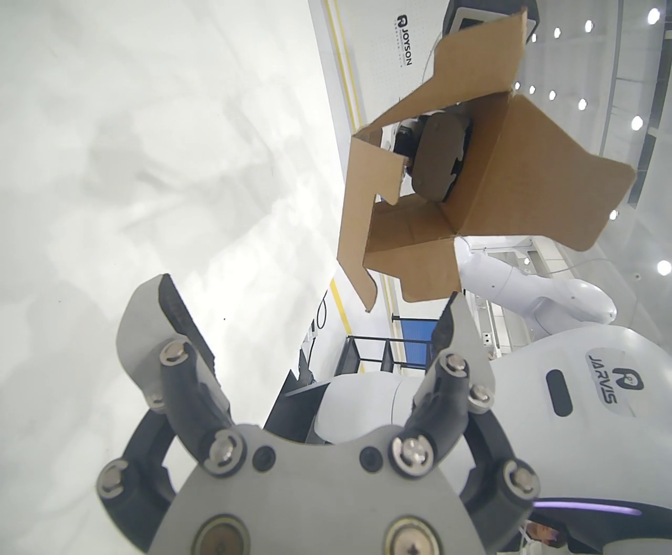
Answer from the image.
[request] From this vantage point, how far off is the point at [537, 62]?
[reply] 410.7 centimetres
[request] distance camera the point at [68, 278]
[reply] 16.5 centimetres
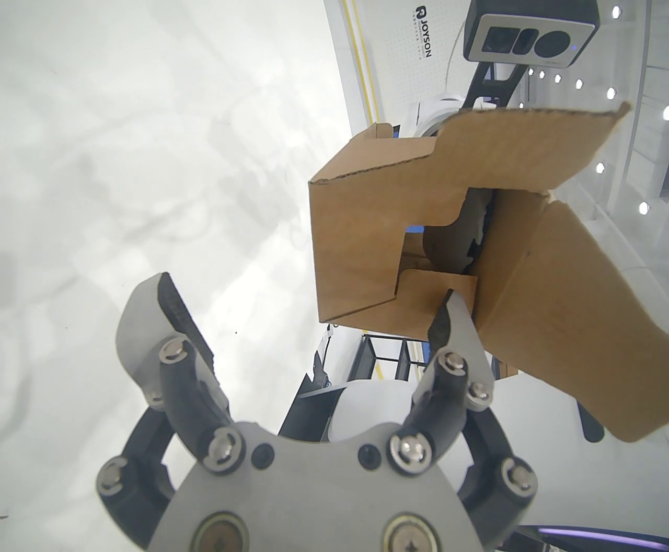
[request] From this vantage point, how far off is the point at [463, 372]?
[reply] 8.0 centimetres
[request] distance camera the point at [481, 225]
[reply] 11.9 centimetres
